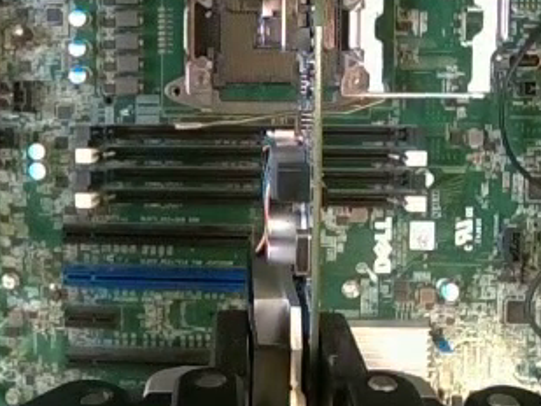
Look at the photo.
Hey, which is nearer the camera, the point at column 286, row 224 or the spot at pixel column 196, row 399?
the spot at pixel column 196, row 399
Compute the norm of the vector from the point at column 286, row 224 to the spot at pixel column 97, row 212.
19.6 centimetres
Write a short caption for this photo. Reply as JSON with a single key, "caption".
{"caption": "A gripper holds a part edge-on above a green computer motherboard"}
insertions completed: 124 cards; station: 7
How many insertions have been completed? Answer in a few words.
124 cards
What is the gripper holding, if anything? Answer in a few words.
a circuit board seen edge-on
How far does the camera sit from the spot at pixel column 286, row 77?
31.2 centimetres
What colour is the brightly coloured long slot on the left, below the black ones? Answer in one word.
Blue
